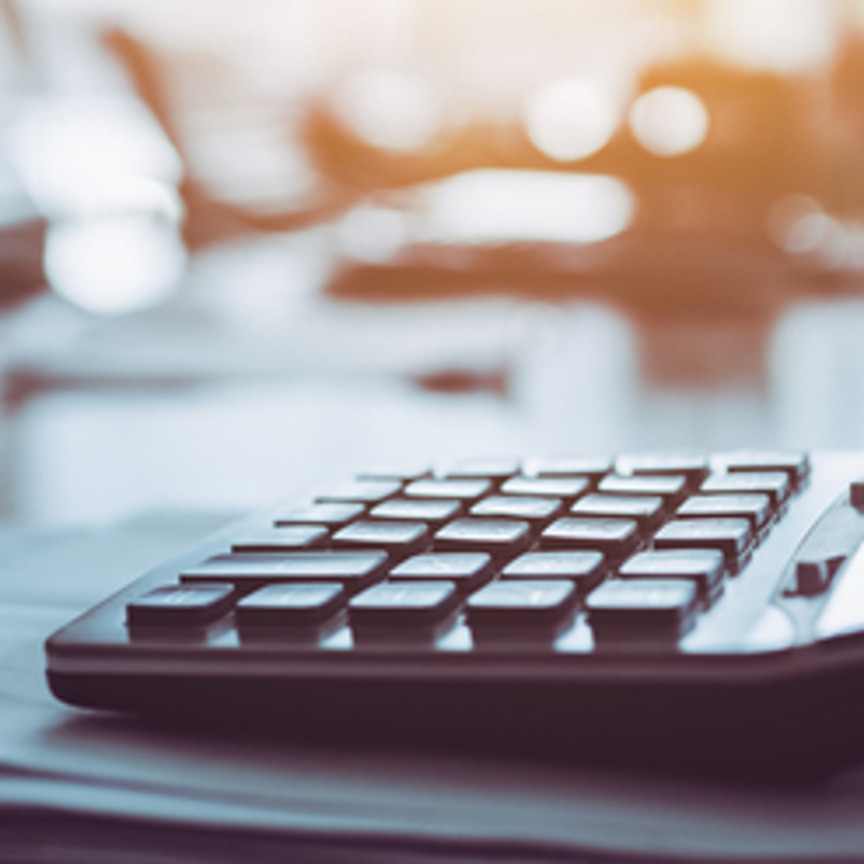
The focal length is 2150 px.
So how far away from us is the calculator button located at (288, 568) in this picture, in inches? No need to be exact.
From the viewpoint of this photo, the calculator button located at (288, 568) is 10 in away.

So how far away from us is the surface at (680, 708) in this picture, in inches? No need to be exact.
From the viewpoint of this photo, the surface at (680, 708) is 9 in away.

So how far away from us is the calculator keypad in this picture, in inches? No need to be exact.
From the viewpoint of this photo, the calculator keypad is 10 in away.

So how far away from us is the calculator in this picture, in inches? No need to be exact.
From the viewpoint of this photo, the calculator is 9 in away.

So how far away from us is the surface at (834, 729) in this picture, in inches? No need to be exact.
From the viewpoint of this photo, the surface at (834, 729) is 8 in away.

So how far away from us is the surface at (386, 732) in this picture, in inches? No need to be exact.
From the viewpoint of this photo, the surface at (386, 732) is 9 in away.

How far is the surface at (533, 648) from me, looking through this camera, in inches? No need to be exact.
The surface at (533, 648) is at a depth of 9 in.

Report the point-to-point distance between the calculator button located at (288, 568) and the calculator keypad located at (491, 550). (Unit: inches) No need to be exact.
The straight-line distance between the calculator button located at (288, 568) and the calculator keypad located at (491, 550) is 1 in.

